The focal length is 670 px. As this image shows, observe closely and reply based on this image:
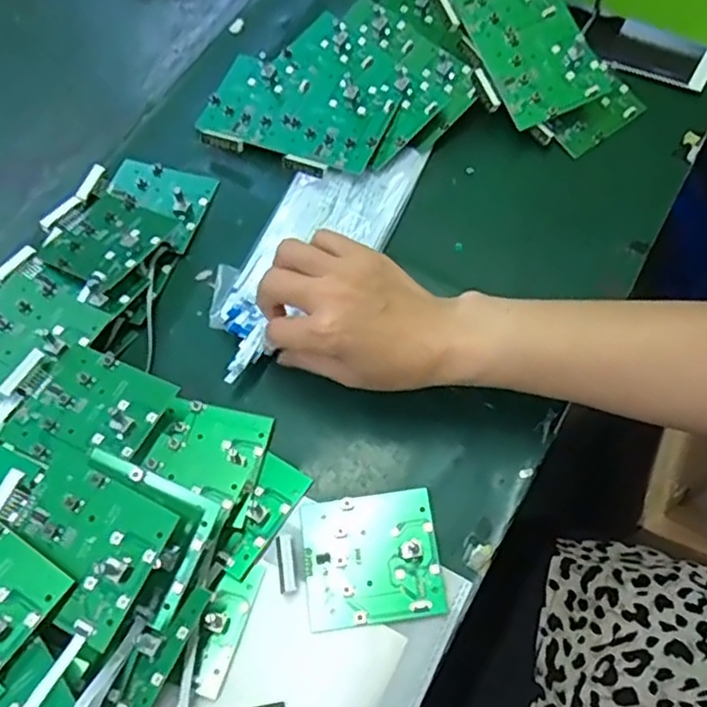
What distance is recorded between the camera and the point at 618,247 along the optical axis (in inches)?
19.46

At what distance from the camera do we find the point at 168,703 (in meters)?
0.362

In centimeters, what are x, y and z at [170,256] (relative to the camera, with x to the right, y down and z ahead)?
(-13.6, -7.1, 51.0)

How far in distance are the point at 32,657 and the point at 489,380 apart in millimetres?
278

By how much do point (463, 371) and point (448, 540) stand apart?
105mm

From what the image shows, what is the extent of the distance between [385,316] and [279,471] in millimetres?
124

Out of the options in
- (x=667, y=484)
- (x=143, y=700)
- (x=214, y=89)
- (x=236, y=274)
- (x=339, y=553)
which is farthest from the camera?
(x=667, y=484)

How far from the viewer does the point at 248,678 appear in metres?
0.369

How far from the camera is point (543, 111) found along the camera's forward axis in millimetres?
531

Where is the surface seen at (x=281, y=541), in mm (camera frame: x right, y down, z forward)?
(-43, 113, 398)

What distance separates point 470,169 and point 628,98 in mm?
149

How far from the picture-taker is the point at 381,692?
1.199 ft

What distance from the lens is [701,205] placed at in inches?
46.33

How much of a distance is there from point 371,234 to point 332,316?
14.2cm

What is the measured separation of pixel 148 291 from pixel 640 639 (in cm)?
40.1

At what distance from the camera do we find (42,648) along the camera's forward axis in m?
0.329

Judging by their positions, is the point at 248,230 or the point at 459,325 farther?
the point at 248,230

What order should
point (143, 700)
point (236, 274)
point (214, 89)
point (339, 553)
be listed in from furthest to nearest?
point (214, 89) > point (236, 274) > point (339, 553) > point (143, 700)

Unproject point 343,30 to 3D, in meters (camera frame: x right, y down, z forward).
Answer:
(-0.007, -0.268, 0.577)

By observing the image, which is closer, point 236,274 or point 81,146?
point 236,274

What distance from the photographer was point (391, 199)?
0.520m

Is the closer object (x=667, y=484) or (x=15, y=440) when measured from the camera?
(x=15, y=440)

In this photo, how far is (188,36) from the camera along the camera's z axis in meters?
0.644
